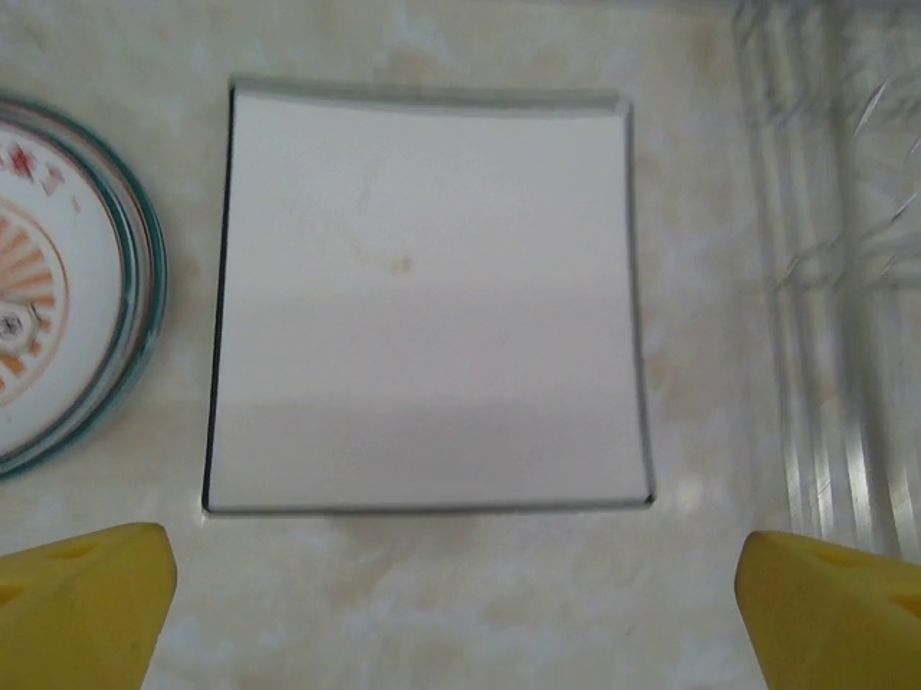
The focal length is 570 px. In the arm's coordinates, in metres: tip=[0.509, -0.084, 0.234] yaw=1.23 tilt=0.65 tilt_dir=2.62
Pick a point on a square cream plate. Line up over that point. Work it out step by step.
Square cream plate: at (426, 344)
Going straight down, the gripper lands at: (401, 486)
Offset right in the picture: about 0.012 m
Offset up in the picture: about 0.077 m
Picture right, in the arm's axes = (cos(yaw), sin(yaw)) = (cos(1.23), sin(1.23)) = (0.334, 0.942)
Picture up, in the arm's axes = (-sin(yaw), cos(yaw)) = (-0.942, 0.334)
Move = offset right * picture right + offset up * picture up = 0.012 * (0.334, 0.942) + 0.077 * (-0.942, 0.334) = (-0.069, 0.037) m
New position = tip + move = (0.509, -0.084) + (-0.069, 0.037) = (0.440, -0.047) m
Length of the move = sqrt((-0.069)^2 + 0.037^2) = 0.078 m
Already lined up (within 0.02 m)? 0.078 >= 0.02, so no
